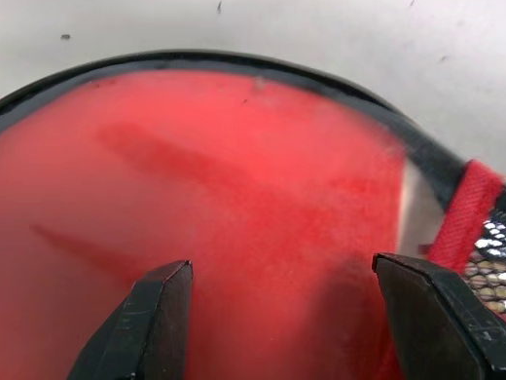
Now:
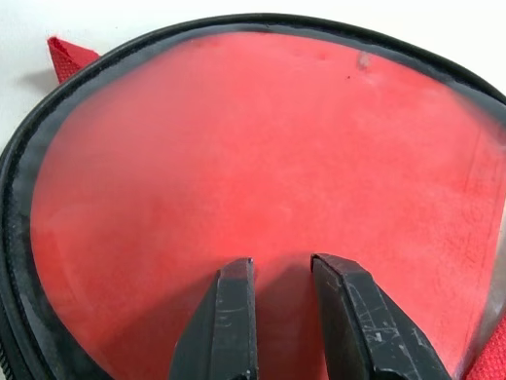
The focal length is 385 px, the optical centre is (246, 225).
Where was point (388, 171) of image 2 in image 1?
[287, 183]
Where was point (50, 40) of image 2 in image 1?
out of view
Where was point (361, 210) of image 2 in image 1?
[262, 222]
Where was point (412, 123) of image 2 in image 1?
[307, 136]
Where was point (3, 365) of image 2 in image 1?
out of view
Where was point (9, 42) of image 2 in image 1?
out of view
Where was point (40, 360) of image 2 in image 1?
out of view
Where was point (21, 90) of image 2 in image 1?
out of view
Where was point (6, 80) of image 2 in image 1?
out of view
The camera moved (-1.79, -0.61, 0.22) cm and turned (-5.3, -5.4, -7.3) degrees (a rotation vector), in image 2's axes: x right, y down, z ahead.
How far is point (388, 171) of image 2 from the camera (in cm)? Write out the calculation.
In image 1: (287, 183)
Lens distortion: small
Corrected for the turn = (287, 183) rotated by (5.3, 5.4, 7.3) degrees = (332, 154)
Parallax in x = 332 - 388 = -56 px
Pixels from centre = 332 - 246 = 86 px
Depth = (focal length * move right - pixels from centre * move ahead) / parallax = (385 * (-1.79) - 86 * 0.22) / (-56) = (-689.15 - 18.92) / (-56) = -708.07 / (-56) = 12.6 cm
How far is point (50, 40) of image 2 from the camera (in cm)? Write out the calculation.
In image 1: out of view, so can't triangulate
Depth ~ 14.6 cm
